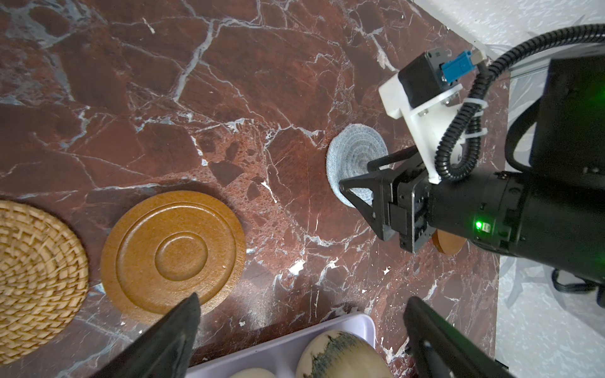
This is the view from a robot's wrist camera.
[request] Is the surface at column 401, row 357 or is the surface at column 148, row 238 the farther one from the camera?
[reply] The surface at column 401, row 357 is the farther one.
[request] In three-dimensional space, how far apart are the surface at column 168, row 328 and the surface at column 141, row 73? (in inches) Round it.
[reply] The distance is about 7 in.
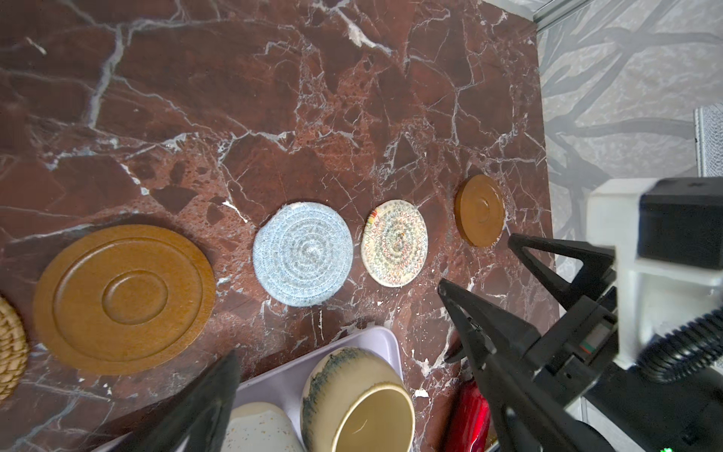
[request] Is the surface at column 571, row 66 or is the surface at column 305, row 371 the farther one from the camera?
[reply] The surface at column 571, row 66 is the farther one.
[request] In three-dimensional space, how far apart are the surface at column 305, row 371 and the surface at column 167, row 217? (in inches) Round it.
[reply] The distance is about 8 in.
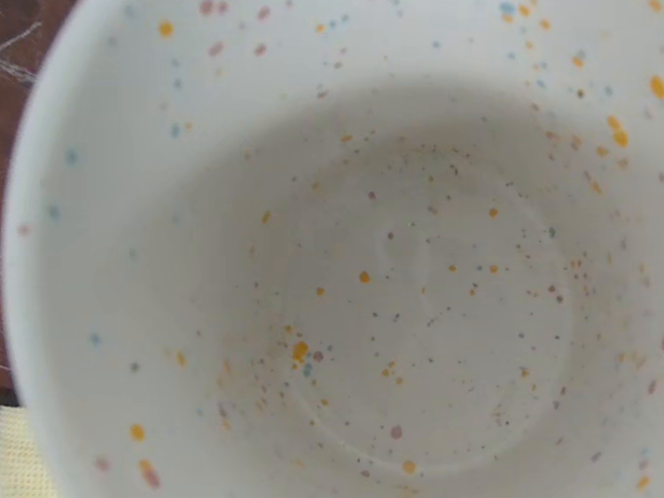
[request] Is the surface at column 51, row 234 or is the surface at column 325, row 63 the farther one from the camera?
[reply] The surface at column 325, row 63 is the farther one.
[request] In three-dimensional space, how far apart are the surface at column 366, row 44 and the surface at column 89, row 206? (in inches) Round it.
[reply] The distance is about 2 in.
